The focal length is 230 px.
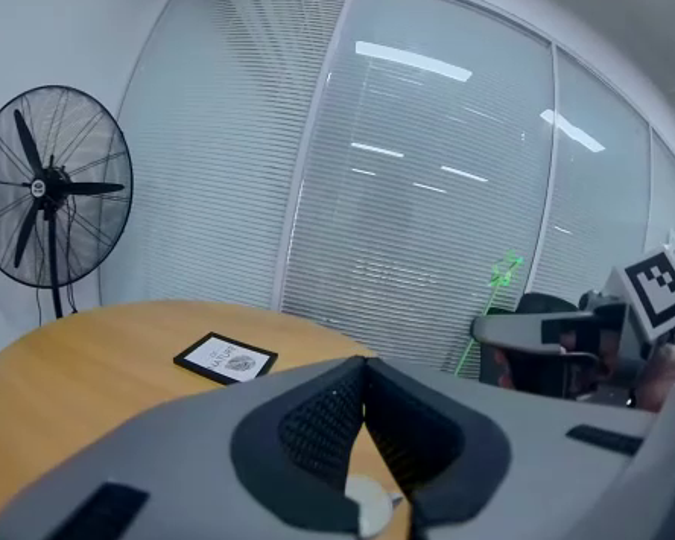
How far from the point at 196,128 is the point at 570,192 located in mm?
1771

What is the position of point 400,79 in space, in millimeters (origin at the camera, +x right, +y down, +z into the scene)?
(244, -772, 728)

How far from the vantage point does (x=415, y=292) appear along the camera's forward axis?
2.985ft

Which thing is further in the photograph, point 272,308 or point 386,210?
point 272,308

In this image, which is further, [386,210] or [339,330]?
[339,330]

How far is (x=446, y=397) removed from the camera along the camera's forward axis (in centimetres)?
6.7

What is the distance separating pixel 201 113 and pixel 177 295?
826 millimetres

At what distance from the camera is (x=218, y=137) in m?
0.820

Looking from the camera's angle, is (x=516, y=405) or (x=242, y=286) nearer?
(x=516, y=405)

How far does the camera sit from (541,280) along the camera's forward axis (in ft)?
2.783

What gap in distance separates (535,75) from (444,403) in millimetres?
1468

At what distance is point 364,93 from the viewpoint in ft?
2.474

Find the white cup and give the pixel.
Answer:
[368, 507]

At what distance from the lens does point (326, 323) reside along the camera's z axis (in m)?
0.967

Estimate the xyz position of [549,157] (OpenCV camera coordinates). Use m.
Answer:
(0.979, -0.508, 0.729)

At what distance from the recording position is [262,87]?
2.509ft

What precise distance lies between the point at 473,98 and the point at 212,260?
4.344 feet

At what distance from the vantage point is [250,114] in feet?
2.605
